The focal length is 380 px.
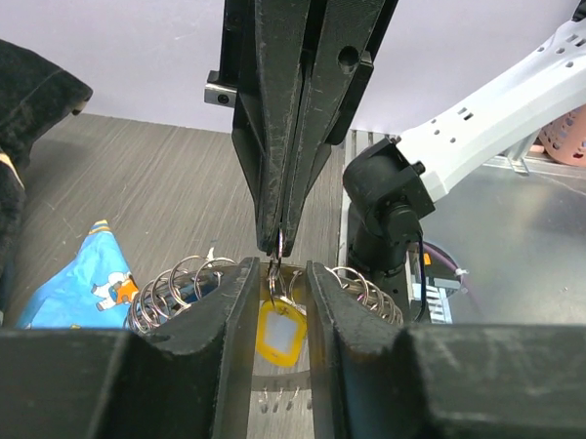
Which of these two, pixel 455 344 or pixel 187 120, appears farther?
pixel 187 120

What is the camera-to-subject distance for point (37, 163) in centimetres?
56.6

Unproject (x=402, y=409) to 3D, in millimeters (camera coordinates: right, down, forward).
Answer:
(11, 19, 39)

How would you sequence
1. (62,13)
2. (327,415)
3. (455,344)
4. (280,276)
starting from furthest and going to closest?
(62,13)
(280,276)
(327,415)
(455,344)

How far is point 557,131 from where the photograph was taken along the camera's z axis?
66.0 cm

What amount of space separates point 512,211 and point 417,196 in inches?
11.50

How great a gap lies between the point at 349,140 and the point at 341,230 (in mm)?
229

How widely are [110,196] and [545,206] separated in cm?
64.0

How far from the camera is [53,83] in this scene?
0.472 m

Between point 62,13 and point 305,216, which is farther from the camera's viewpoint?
point 62,13

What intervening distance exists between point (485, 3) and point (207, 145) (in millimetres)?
467

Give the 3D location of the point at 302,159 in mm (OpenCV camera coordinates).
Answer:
(4, -23, 149)

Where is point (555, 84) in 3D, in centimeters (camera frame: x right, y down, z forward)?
(22.3, -11.5, 32.7)

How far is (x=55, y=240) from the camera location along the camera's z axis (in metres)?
0.459

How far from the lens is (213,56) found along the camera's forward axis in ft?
2.123

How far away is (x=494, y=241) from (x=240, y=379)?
516 mm

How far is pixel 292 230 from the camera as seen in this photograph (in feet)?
0.497

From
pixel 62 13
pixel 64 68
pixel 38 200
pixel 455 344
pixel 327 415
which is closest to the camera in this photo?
pixel 455 344

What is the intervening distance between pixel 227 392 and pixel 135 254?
1.394ft

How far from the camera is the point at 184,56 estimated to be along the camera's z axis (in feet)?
2.142

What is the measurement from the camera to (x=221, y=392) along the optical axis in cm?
6.3

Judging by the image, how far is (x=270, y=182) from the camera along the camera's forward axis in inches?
5.86

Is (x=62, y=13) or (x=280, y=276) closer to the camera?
(x=280, y=276)
